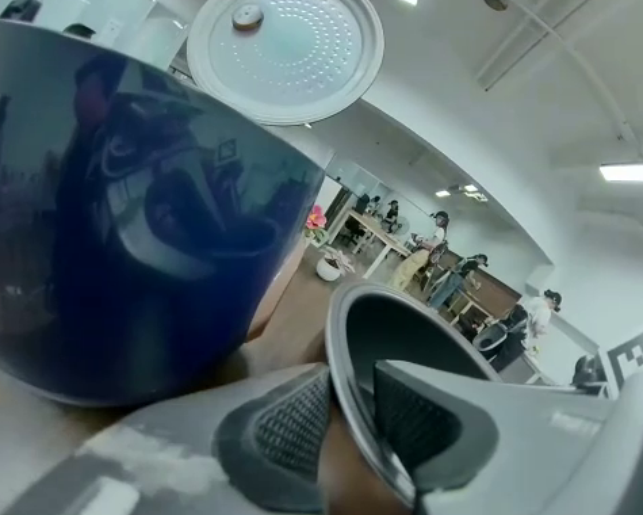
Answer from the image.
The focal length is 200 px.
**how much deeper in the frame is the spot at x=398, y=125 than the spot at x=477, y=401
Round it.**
approx. 227 centimetres

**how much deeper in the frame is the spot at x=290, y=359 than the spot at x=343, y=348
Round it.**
approx. 14 centimetres

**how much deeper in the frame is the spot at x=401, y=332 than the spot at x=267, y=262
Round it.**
approx. 8 centimetres

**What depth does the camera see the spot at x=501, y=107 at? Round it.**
approx. 177 centimetres

